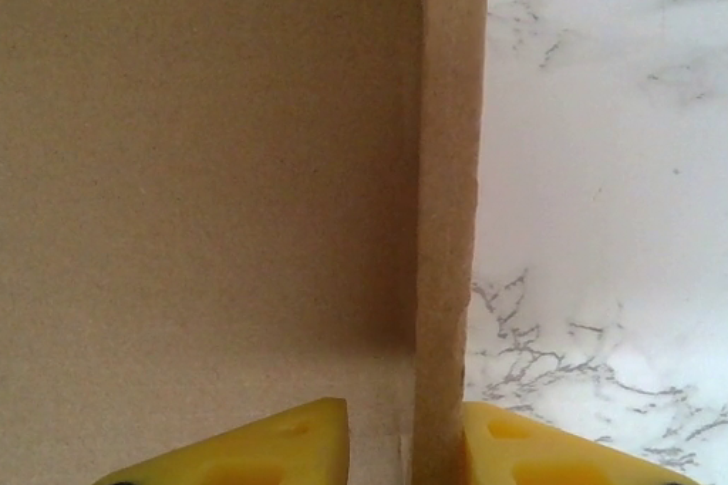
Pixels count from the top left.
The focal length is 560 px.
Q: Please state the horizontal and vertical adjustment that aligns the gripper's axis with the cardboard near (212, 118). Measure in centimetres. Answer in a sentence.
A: Move 4.1 cm to the left and 4.0 cm up.
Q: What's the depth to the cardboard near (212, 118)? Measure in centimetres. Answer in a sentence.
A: I'd say 12.1 cm.
